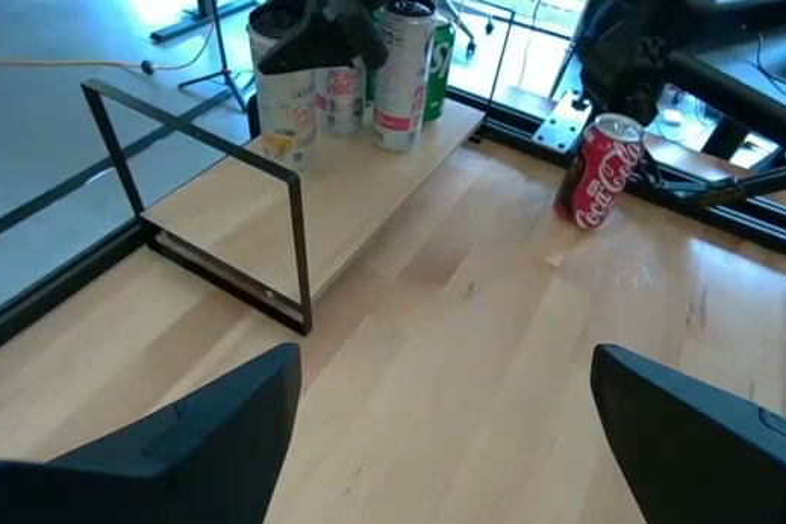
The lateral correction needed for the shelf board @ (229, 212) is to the left.
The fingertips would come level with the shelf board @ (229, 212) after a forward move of 38 centimeters.
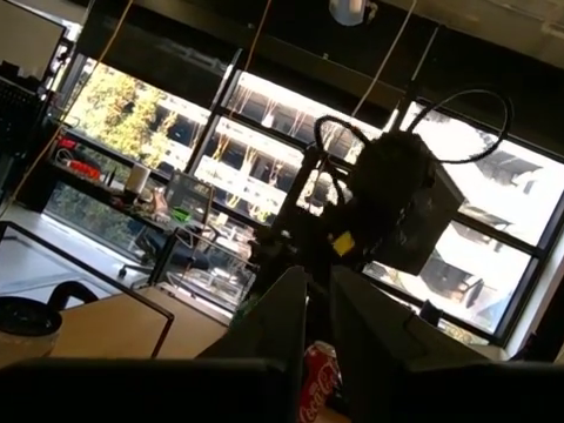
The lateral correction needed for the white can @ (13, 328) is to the left.
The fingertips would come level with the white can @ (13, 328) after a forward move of 12 centimeters.
